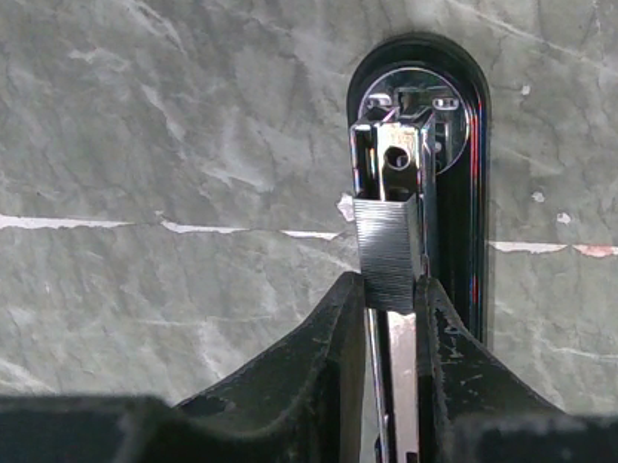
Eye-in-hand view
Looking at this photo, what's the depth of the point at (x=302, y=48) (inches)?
6.8 in

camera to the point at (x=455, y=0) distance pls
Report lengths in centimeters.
15.3 cm

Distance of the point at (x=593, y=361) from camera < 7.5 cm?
no

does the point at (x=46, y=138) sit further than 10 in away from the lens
no

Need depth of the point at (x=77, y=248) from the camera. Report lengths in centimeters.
23.0 cm

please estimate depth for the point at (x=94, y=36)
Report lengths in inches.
7.7 in

